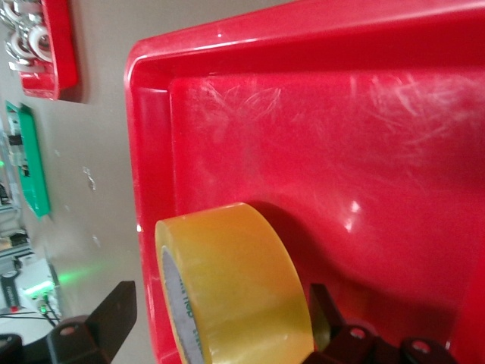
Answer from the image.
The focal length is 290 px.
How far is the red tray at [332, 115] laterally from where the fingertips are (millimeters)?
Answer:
52 mm to the right or so.
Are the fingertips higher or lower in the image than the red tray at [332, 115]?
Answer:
In the image, the fingertips appear lower than the red tray at [332, 115].
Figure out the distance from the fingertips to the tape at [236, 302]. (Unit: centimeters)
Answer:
Around 3.9 cm, I'd say.
